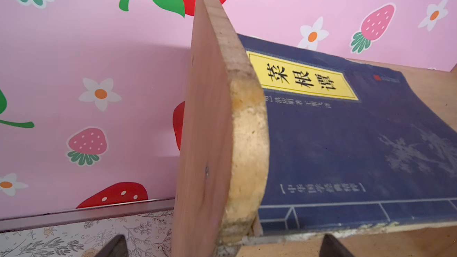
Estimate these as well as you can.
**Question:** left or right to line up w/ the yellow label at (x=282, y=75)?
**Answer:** From what I can see, right.

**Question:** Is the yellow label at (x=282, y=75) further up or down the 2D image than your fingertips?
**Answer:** In the 2D image, the yellow label at (x=282, y=75) appears further up.

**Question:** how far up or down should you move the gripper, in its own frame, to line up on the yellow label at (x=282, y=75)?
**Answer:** You'd move 1.4 in up.

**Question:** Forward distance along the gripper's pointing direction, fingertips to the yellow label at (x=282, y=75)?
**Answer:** Around 3.9 in forward.

